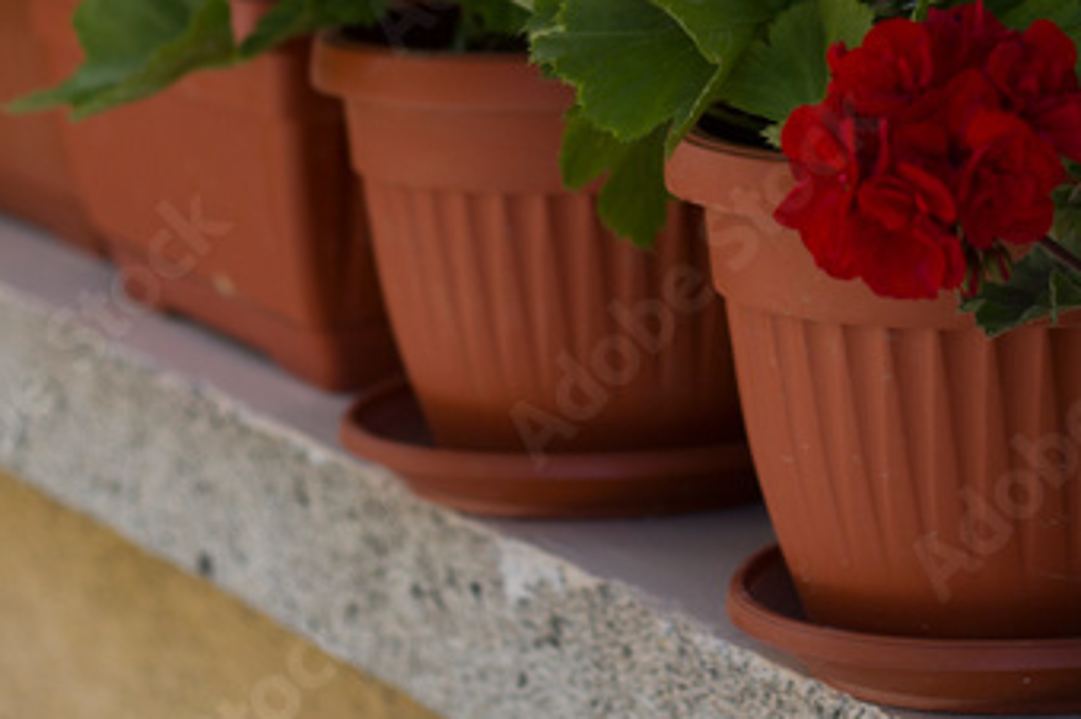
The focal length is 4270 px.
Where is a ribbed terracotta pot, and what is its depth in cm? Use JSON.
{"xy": [933, 434], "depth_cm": 113.7}
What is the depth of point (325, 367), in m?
1.502
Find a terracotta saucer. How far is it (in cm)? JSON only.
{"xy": [1015, 656], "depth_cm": 114.6}
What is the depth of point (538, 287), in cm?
132.7
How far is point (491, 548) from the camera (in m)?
1.337
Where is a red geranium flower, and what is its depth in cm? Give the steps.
Position in the image: (939, 147)
Edges: (796, 233), (1076, 62)
Apparent size = sqrt((1076 - 796)^2 + (233 - 62)^2) = 328 px
Actual size: about 7.9 cm
Depth = focal length * actual size / apparent size = 4270 * 7.9 / 328 = 102.8 cm
